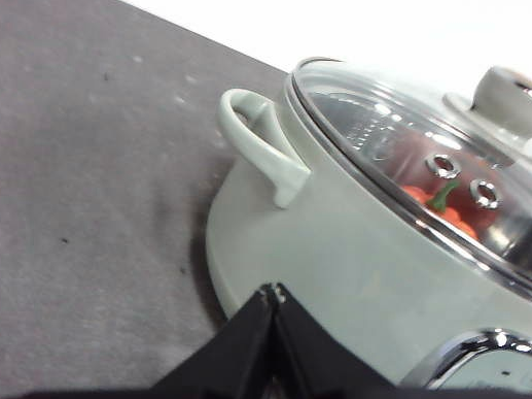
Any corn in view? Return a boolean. False
